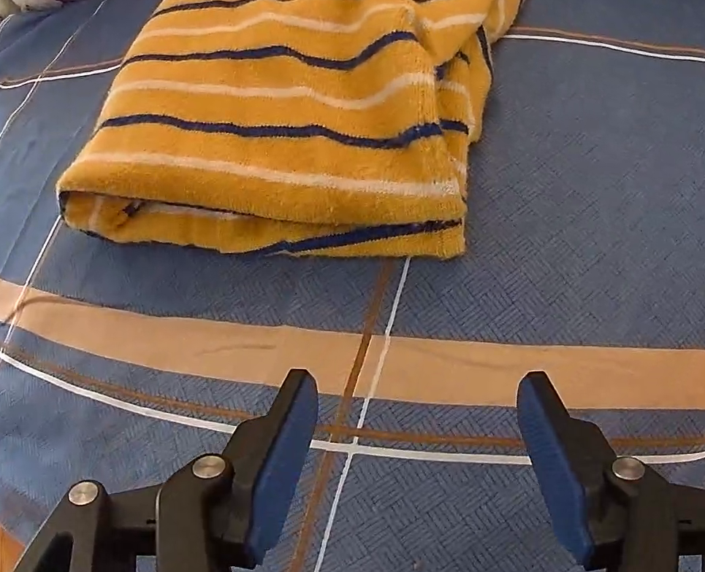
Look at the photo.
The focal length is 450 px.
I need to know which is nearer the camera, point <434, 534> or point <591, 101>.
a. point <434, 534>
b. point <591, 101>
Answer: a
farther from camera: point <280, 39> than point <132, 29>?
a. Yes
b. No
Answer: b
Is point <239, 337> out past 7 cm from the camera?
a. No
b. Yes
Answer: b
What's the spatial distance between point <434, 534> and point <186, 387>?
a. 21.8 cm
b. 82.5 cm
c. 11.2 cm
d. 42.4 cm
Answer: c
